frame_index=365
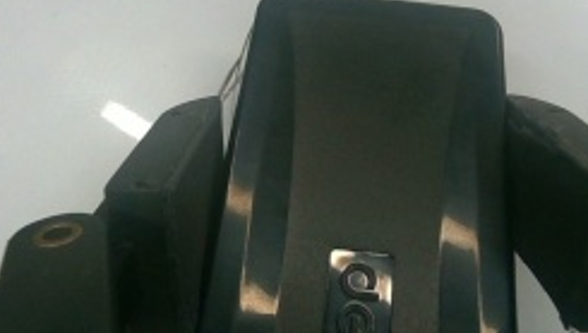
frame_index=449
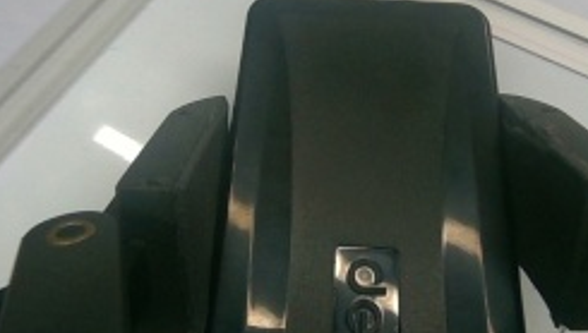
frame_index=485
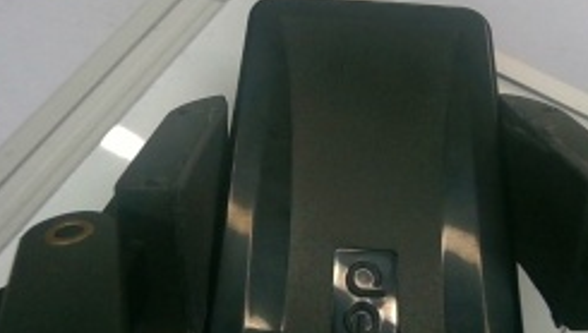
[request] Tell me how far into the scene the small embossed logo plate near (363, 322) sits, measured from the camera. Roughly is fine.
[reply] 7 cm or so.
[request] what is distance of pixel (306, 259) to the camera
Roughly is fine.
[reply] Depth: 8 cm.
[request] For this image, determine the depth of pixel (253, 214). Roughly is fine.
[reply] 8 cm, roughly.
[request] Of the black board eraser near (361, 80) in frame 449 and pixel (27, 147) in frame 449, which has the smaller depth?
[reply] The black board eraser near (361, 80) in frame 449 is closest.
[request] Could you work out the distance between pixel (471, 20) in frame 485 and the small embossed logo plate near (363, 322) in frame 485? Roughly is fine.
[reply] ~6 cm
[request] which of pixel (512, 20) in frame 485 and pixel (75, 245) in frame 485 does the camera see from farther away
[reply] Pixel (512, 20) in frame 485 is further.
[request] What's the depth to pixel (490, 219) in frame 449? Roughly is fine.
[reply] Roughly 8 cm.
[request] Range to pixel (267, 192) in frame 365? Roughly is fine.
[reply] It's 8 cm away.
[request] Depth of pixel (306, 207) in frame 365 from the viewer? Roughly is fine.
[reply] About 8 cm.
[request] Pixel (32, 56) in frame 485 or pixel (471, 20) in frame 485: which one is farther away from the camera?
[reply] It's pixel (32, 56) in frame 485.
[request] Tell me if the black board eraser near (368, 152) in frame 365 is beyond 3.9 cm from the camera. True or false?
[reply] true
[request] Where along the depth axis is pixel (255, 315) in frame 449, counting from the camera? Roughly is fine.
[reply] It's roughly 8 cm from the lens.
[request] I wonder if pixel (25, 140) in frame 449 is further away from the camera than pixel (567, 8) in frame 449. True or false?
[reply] false
